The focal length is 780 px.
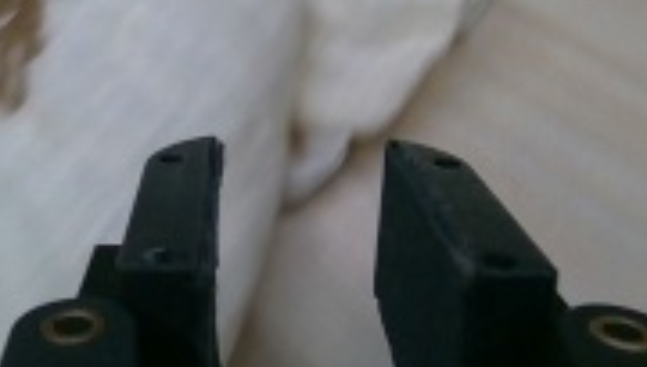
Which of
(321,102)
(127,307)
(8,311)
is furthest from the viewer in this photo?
(321,102)

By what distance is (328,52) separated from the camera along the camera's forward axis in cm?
17.1

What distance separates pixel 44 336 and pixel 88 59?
0.305 ft

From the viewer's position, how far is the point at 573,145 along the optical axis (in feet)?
0.536

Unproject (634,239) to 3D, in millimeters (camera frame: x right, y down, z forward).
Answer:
(57, 10, 155)

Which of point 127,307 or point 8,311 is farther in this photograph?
point 8,311

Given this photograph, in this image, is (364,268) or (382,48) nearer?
(364,268)

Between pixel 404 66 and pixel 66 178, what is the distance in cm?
7.5

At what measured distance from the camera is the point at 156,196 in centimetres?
8.4

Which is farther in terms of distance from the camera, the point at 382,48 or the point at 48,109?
the point at 382,48

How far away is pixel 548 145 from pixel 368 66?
0.130ft

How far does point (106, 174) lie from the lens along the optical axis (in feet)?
0.444

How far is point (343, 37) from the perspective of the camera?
0.173 metres

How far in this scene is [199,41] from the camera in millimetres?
141

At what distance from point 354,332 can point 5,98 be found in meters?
0.083

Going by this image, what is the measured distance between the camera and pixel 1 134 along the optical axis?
0.152m

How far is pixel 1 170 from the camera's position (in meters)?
0.150

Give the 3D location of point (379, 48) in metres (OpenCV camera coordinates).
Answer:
(0.012, -0.030, 0.172)

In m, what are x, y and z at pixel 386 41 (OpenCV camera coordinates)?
(0.013, -0.031, 0.173)

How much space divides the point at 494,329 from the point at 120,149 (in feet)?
0.272

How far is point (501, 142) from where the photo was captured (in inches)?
6.41

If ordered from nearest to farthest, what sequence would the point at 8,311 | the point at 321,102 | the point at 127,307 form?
the point at 127,307, the point at 8,311, the point at 321,102
